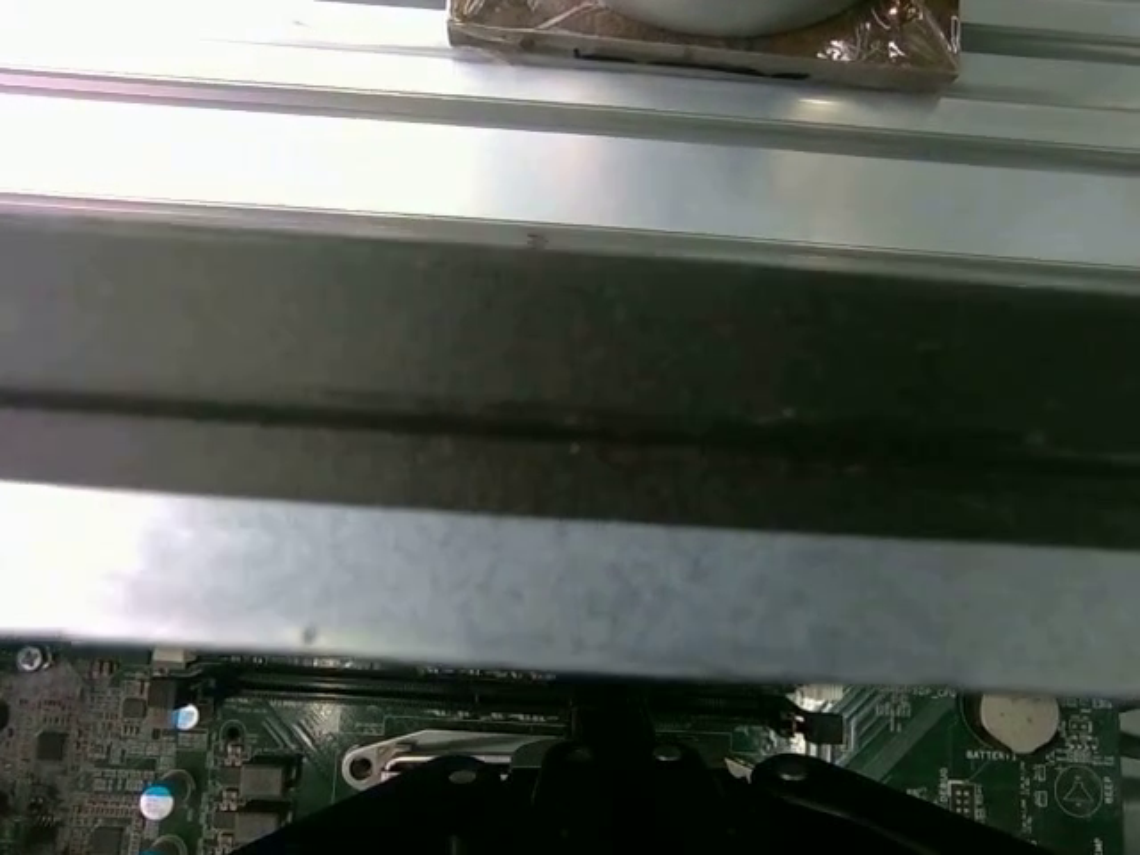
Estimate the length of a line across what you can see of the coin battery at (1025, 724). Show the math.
Physical size ~ 2.0 cm
Edge pixels: (978, 722), (1058, 727)
Size in pixels = sqrt((1058 - 978)**2 + (727 - 722)**2) = 80 px
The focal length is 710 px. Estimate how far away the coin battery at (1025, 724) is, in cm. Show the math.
Distance = focal length * physical size / size in pixels = 710 * 2.0 / 80 = 17.8 cm
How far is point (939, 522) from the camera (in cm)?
3.6
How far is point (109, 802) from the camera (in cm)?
16.7
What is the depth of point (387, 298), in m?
0.038
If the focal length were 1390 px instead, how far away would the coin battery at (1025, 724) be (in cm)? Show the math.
Distance = focal length * physical size / size in pixels = 1390 * 2.0 / 80 = 34.8 cm
